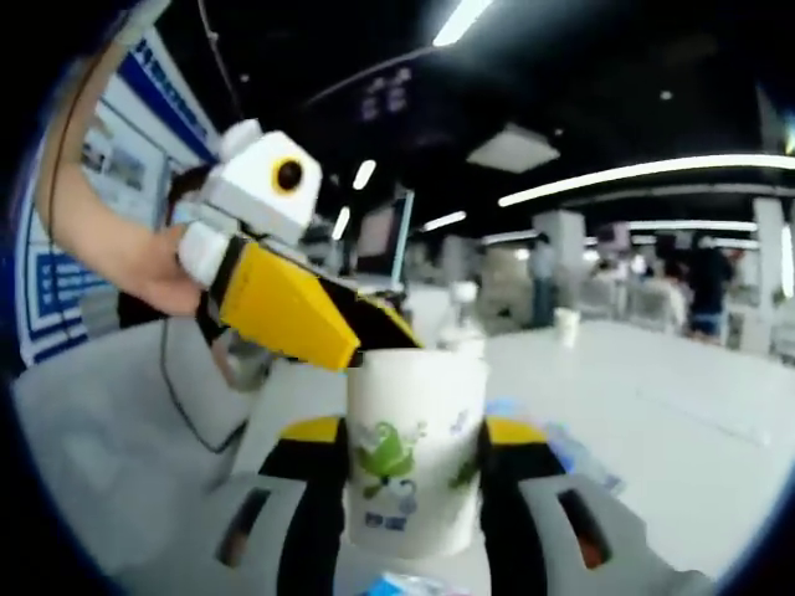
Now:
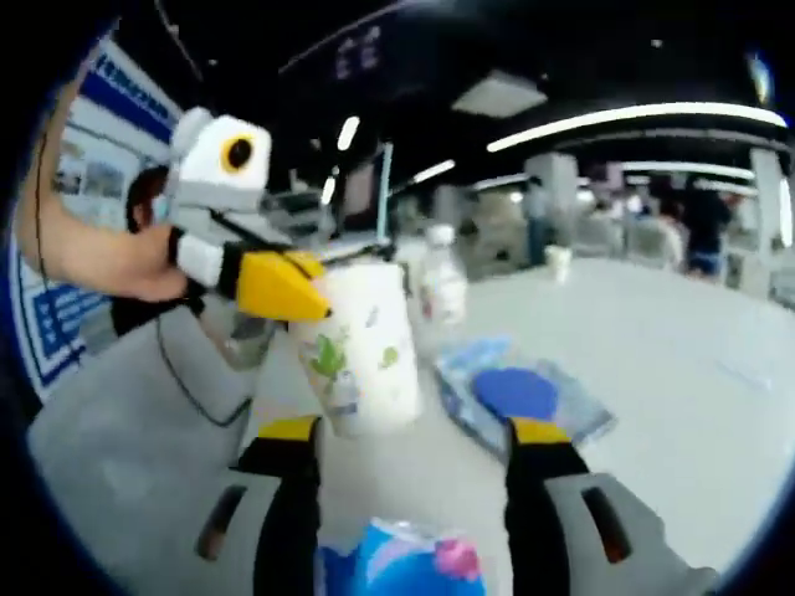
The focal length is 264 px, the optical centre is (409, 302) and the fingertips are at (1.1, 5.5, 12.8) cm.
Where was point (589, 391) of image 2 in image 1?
[597, 457]
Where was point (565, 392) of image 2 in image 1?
[575, 457]
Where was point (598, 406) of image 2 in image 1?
[606, 471]
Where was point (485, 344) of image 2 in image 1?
[496, 402]
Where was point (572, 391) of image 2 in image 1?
[581, 456]
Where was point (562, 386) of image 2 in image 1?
[570, 451]
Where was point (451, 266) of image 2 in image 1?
[472, 322]
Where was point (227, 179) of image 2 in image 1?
[275, 199]
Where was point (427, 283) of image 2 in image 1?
[447, 337]
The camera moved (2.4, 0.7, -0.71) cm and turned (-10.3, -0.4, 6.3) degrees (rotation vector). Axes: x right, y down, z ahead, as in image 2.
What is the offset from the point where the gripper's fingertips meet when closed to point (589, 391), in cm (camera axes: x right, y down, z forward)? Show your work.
Same point in image 1: (597, 457)
Lens distortion: too large to triangulate
Depth by eye ≈ 21.2 cm
Right of the camera ≈ 18.3 cm
Down from the camera ≈ 9.1 cm
Offset = (right, down, depth) - fingertips = (18.3, 9.1, 21.2) - (1.1, 5.5, 12.8) = (17.2, 3.6, 8.4) cm
If I closed now, would that point be between the fingertips? no
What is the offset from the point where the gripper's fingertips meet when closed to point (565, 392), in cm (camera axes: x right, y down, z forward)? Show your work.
Same point in image 1: (575, 457)
Lens distortion: too large to triangulate
Depth by eye ≈ 22.3 cm
Right of the camera ≈ 15.9 cm
Down from the camera ≈ 9.2 cm
Offset = (right, down, depth) - fingertips = (15.9, 9.2, 22.3) - (1.1, 5.5, 12.8) = (14.8, 3.7, 9.5) cm
If I closed now, would that point be between the fingertips? no
